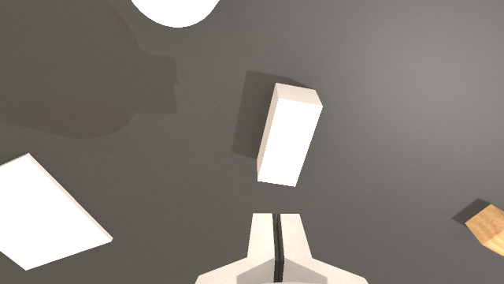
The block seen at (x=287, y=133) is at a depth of 18.0 cm.
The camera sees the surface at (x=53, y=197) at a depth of 23.4 cm.
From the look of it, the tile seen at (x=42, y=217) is 24.4 cm from the camera.
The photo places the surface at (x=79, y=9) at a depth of 16.7 cm.
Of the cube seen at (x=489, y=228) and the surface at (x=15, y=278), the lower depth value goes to the cube seen at (x=489, y=228).
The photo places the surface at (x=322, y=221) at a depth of 25.2 cm.
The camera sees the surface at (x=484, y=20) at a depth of 17.0 cm.
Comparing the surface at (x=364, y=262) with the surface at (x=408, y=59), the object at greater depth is the surface at (x=364, y=262).
